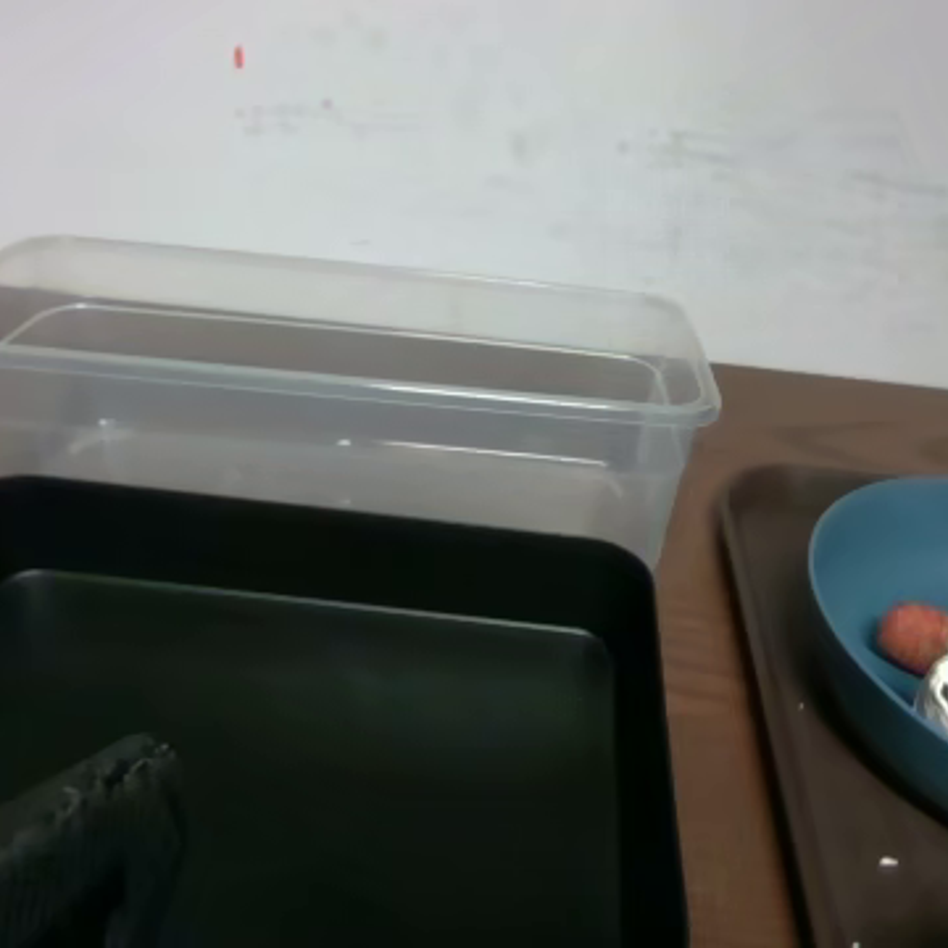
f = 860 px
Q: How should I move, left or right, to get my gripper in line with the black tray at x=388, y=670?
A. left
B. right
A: A
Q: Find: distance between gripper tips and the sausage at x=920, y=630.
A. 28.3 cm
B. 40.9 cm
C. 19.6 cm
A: A
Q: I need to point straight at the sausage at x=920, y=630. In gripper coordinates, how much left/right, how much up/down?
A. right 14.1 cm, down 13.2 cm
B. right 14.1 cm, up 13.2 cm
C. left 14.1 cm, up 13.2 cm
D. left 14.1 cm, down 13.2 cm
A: A
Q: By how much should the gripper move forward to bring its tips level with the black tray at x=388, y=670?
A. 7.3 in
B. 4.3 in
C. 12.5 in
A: A
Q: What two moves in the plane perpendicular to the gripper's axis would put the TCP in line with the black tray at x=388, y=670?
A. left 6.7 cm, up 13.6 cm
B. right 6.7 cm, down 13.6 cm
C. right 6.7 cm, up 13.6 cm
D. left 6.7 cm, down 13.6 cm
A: D
